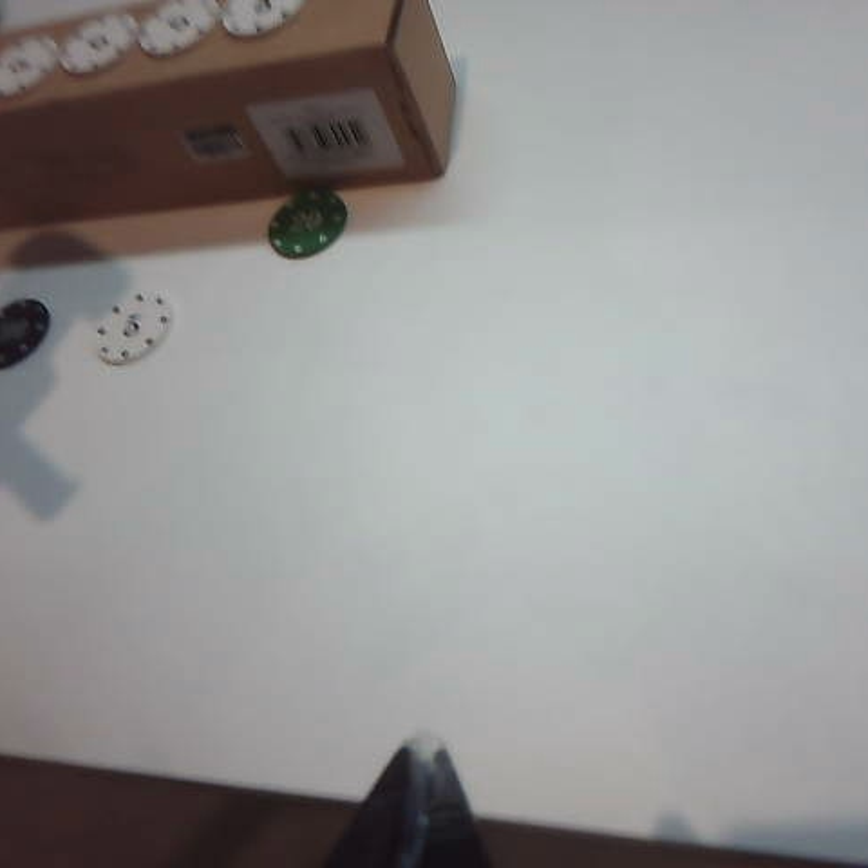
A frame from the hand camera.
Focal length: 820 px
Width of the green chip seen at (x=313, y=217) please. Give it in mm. About 38 millimetres.
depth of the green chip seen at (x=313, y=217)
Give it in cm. About 38.2 centimetres.
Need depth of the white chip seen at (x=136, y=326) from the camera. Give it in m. About 0.378 metres.
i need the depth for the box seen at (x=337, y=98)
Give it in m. About 0.344 metres.
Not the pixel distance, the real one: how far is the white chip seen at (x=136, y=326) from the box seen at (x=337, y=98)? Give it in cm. About 13.8 centimetres.
